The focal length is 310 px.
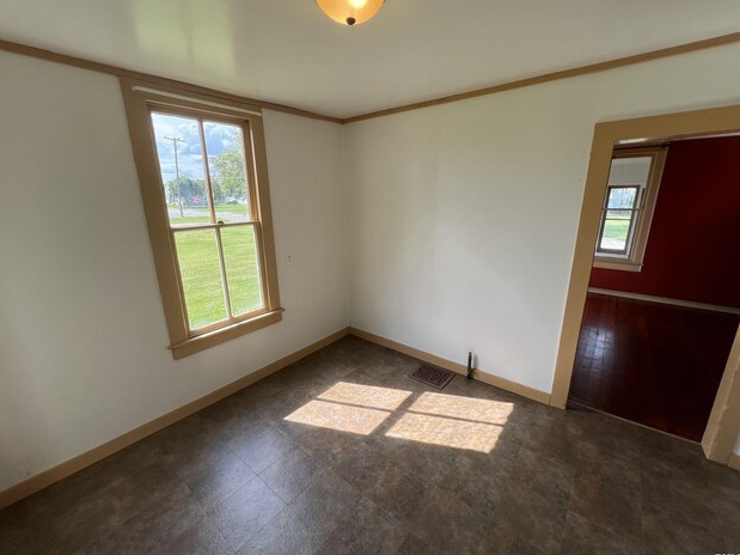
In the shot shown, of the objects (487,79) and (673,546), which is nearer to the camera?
(673,546)

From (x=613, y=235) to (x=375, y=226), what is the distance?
428cm

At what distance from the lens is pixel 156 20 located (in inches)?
52.3

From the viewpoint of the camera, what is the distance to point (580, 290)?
2.17 m

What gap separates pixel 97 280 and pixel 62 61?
118cm

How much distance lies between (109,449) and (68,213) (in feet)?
5.03

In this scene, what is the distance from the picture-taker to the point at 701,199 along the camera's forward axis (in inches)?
162

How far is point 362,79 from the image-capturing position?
208cm

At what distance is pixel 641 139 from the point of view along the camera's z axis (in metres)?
1.87

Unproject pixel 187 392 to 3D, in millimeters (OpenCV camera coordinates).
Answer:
(-1424, 899, 2401)

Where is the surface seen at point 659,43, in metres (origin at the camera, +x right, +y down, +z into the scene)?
(1.51, -1.22, 1.62)

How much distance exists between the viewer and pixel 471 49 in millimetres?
1666

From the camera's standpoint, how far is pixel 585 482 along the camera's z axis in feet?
5.89

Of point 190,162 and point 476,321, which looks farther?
point 476,321

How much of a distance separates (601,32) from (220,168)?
8.08 feet

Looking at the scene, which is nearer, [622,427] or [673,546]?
[673,546]

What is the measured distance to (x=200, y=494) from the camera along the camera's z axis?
5.81ft

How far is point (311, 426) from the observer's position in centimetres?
229

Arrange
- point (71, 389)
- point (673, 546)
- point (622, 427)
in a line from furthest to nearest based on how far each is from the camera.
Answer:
point (622, 427) > point (71, 389) > point (673, 546)

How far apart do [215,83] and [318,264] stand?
5.70 ft

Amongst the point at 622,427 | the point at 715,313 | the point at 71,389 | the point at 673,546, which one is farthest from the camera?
the point at 715,313

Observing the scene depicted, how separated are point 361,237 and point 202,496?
2507mm

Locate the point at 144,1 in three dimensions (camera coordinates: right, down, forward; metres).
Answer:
(-0.86, -1.05, 1.19)
